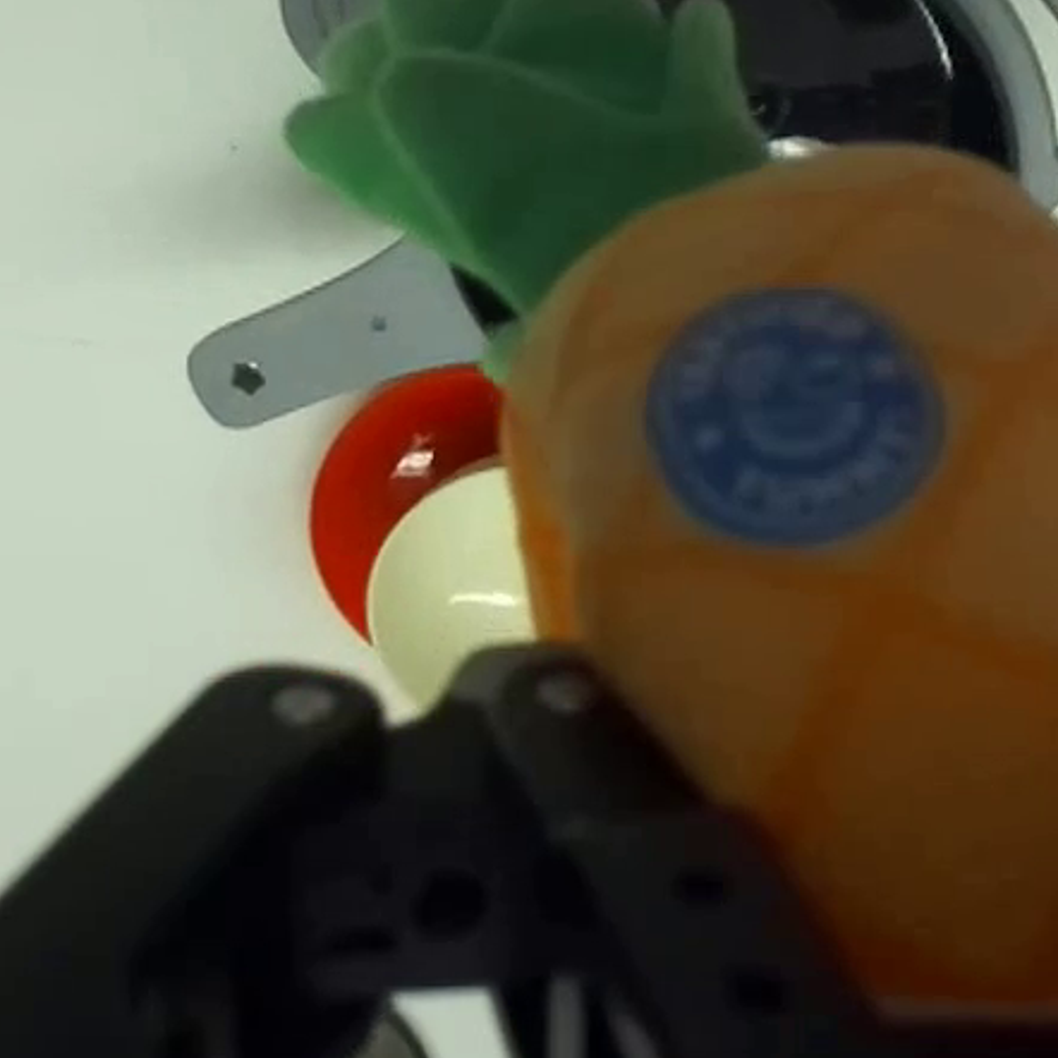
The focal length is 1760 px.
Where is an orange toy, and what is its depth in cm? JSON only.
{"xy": [886, 558], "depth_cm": 12.3}
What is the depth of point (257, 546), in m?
0.49
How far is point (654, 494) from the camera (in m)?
0.13
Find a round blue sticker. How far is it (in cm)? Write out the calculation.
Location: (791, 391)
Opposite edges: (647, 418), (941, 418)
Apparent size = 941 - 647 = 294 px
Real size ≈ 2.1 cm
Depth = focal length · real size / apparent size = 1760 · 2.1 / 294 = 12.6 cm
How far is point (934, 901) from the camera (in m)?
0.11
